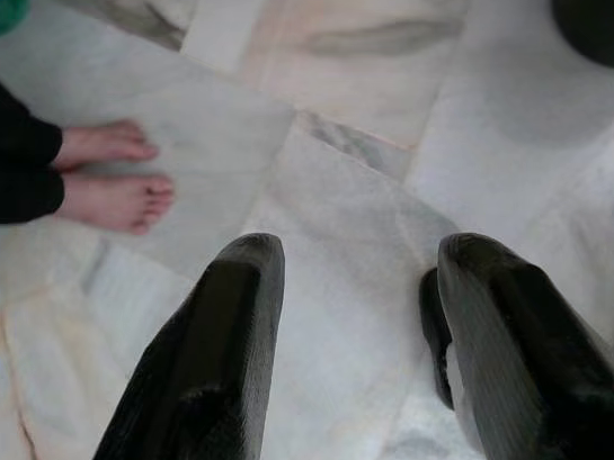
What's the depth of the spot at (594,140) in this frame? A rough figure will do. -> 26 in
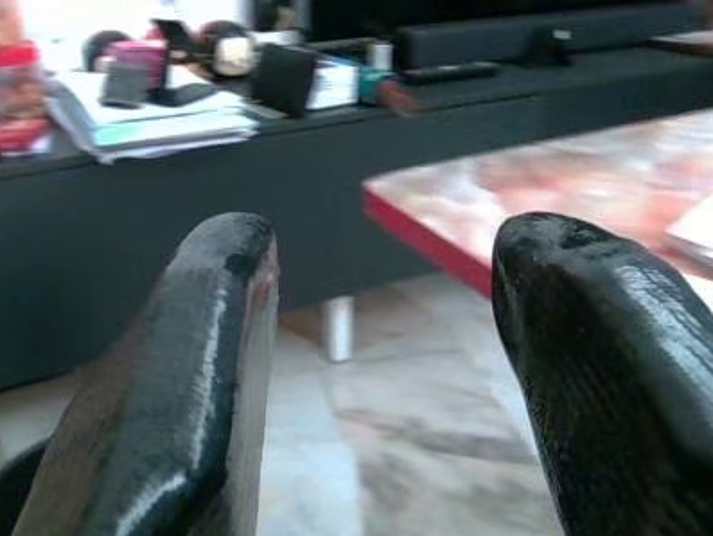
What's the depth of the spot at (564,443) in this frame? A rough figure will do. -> 3 in
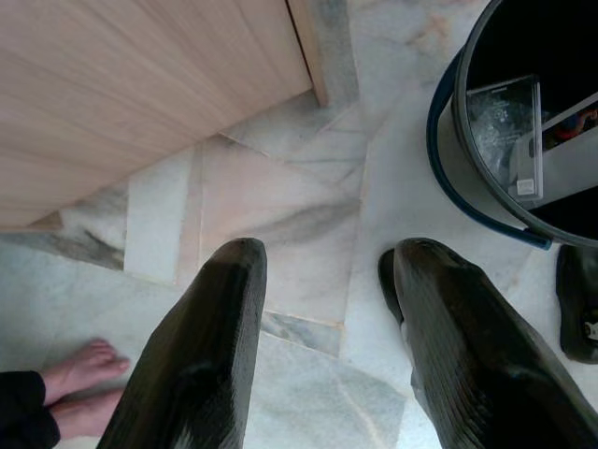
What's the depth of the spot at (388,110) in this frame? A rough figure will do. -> 25 in
